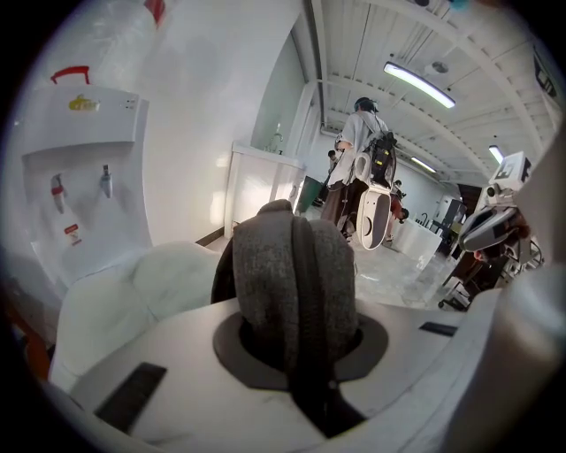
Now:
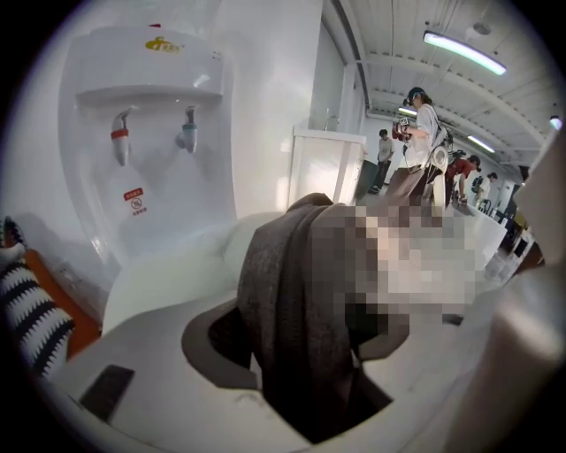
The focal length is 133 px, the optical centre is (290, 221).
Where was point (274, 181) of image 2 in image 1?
[209, 196]
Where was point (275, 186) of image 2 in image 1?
[210, 200]
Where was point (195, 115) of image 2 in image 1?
[110, 166]
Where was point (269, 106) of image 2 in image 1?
[207, 123]
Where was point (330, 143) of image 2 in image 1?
[265, 163]
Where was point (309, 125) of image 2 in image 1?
[252, 140]
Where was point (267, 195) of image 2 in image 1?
[201, 209]
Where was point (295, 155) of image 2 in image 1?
[233, 170]
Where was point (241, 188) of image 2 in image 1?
[172, 203]
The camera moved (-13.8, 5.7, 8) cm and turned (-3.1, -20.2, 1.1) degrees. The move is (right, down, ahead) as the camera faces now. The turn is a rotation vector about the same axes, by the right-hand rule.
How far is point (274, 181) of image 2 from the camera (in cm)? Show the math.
In image 1: (209, 196)
Lens distortion: too large to triangulate
Estimated depth ≈ 88.2 cm
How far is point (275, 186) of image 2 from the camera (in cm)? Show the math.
In image 1: (210, 200)
Lens distortion: too large to triangulate
Estimated depth ≈ 90.8 cm
